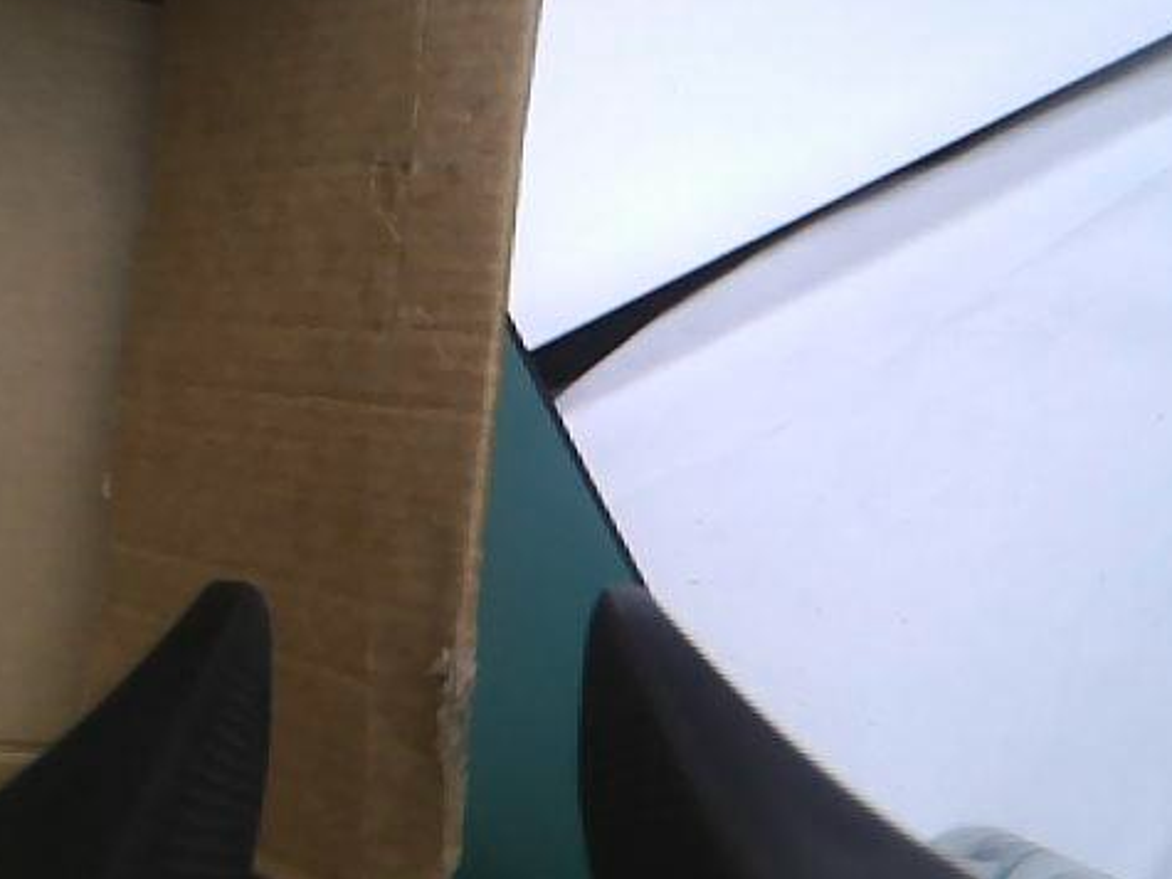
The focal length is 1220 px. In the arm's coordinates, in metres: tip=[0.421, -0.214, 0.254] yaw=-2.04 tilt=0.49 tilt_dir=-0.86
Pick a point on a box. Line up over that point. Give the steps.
Box: pixel (75, 156)
Going straight down, the gripper lands at: (269, 547)
Error right in the image ≈ -0.048 m
Error up in the image ≈ 0.091 m
Image right, in the arm's axes = (cos(yaw), sin(yaw)) = (cos(-2.04), sin(-2.04)) = (-0.452, -0.892)
Image up, in the arm's axes = (-sin(yaw), cos(yaw)) = (0.892, -0.452)
Move = error right × image right + error up × image up = -0.048 × (-0.452, -0.892) + 0.091 × (0.892, -0.452) = (0.103, 0.002) m
Target = tip + move = (0.421, -0.214) + (0.103, 0.002) = (0.524, -0.212) m
Distance to move = √(0.103² + 0.002²) = 0.103 m
Lined up before moving (within 0.02 m)? 0.103 ≥ 0.02, so no
